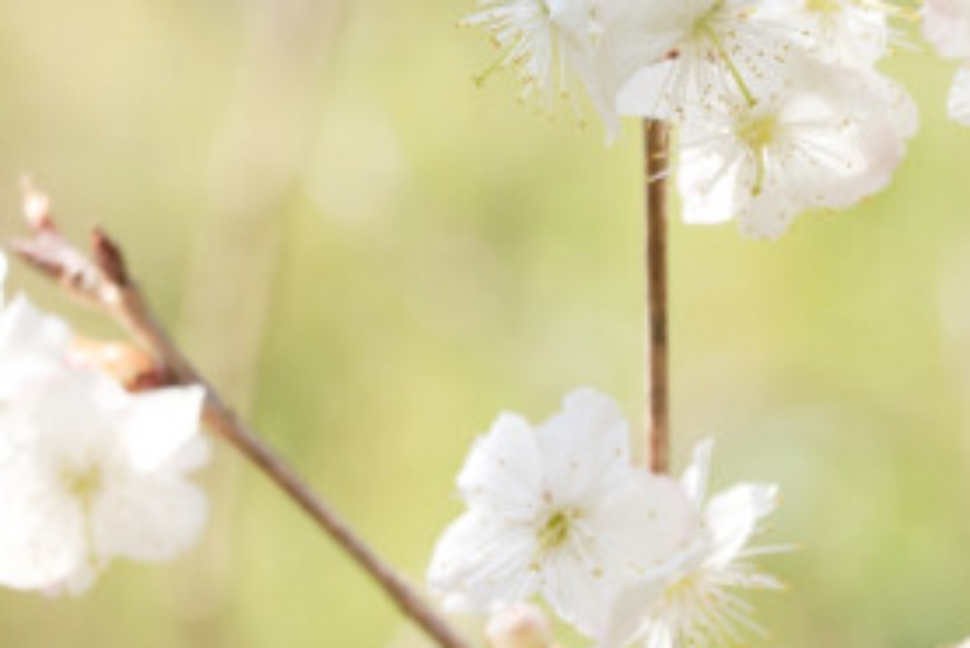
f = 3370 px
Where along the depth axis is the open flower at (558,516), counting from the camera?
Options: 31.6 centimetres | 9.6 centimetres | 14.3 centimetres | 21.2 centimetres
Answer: 31.6 centimetres
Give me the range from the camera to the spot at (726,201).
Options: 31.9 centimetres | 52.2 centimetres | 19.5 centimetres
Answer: 31.9 centimetres
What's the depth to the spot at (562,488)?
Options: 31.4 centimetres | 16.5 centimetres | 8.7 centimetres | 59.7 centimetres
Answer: 31.4 centimetres
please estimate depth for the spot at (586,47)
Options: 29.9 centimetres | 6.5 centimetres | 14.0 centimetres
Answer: 29.9 centimetres
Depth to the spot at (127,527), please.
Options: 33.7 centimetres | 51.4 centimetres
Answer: 33.7 centimetres
